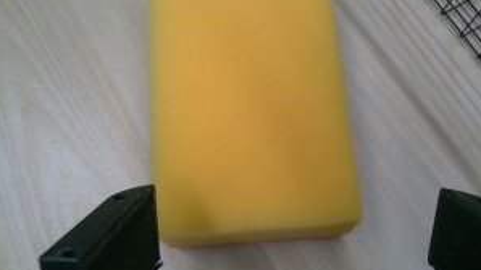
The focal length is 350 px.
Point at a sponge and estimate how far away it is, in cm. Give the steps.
Pixel: (254, 112)
Opposite edges: (151, 117), (347, 102)
Span in the image = √((347 - 151)² + (117 - 102)²) = 197 px
True span ≈ 7.0 cm
Distance = focal length × true span / span in the image = 350 × 7.0 / 197 = 12.4 cm
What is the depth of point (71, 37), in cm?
16.0
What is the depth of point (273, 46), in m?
0.127
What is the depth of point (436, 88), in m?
0.155
